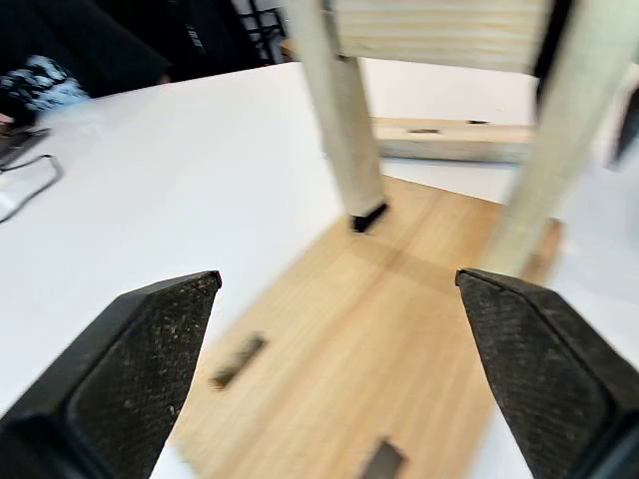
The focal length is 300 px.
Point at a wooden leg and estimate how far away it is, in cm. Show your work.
Location: (333, 77)
Edges: (316, 111), (365, 97)
Size in pixels = sqrt((365 - 316)^2 + (111 - 97)^2) = 51 px
True size ≈ 2.7 cm
Distance from the camera = focal length * true size / size in pixels = 300 * 2.7 / 51 = 15.9 cm
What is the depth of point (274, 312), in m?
0.199
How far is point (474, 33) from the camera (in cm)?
10.0
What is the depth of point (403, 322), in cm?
17.5
